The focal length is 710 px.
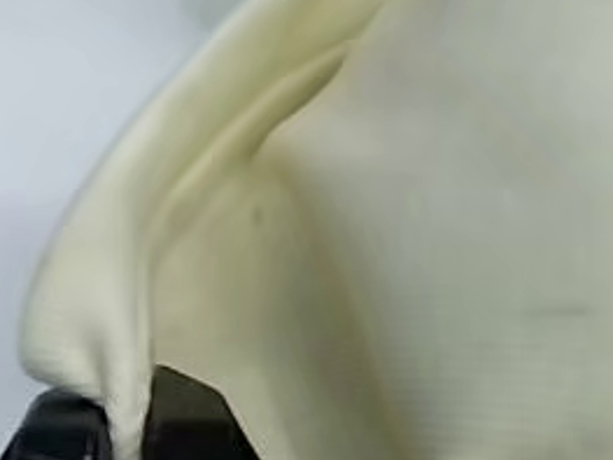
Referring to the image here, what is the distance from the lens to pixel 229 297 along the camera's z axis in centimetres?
9.6

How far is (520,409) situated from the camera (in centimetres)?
7.4

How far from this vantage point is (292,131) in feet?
0.352

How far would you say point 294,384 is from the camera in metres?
0.088

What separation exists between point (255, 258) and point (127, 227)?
0.019 metres

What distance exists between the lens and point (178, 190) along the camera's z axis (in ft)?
0.325

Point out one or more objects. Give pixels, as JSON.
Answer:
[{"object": "T-shirt", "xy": [513, 208]}]

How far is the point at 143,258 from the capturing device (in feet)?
0.301

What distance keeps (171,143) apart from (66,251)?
0.068ft

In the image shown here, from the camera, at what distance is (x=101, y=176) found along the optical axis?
0.305 feet

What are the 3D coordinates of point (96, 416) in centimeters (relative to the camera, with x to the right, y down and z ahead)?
(-2.3, 2.1, 7.5)

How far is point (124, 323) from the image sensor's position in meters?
0.084

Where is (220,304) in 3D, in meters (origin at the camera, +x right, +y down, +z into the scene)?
(-0.011, 0.010, 0.096)
